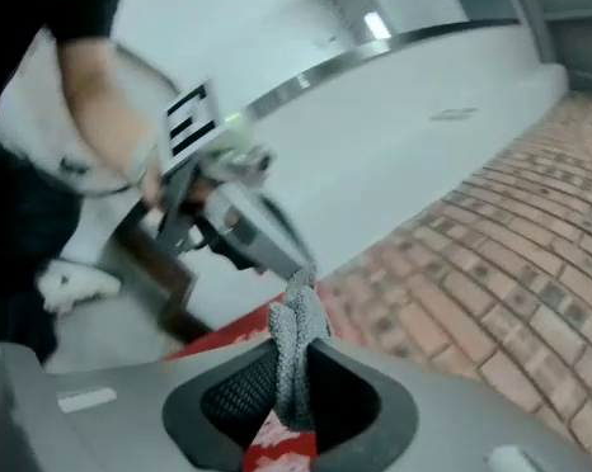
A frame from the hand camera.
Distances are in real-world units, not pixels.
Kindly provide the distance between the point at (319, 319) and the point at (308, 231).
About 47.6 centimeters
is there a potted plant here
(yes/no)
No
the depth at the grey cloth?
About 9.5 centimeters
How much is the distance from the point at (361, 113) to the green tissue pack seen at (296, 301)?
No green tissue pack in this image
